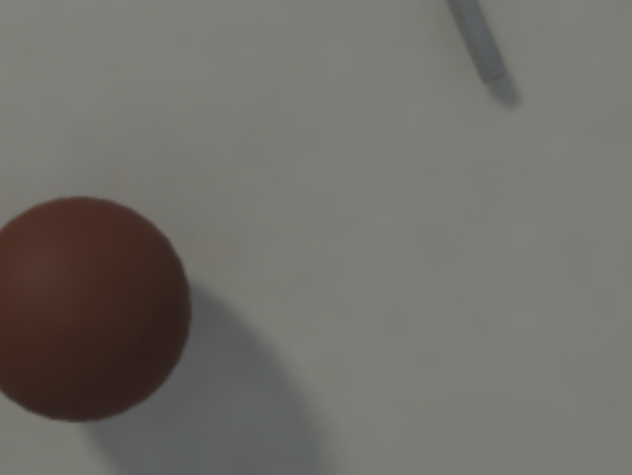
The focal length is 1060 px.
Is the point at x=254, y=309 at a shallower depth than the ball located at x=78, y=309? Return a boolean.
False
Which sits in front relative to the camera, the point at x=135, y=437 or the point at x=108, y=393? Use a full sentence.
From the camera's viewpoint, the closer of the point at x=135, y=437 and the point at x=108, y=393 is the point at x=108, y=393.
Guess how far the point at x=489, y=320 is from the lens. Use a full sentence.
The point at x=489, y=320 appears at a camera distance of 217 mm.
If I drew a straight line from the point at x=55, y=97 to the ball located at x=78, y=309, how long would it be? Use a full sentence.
Going straight from the point at x=55, y=97 to the ball located at x=78, y=309 covers 53 mm.
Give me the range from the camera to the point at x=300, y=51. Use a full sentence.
The camera is separated from the point at x=300, y=51 by 205 mm.
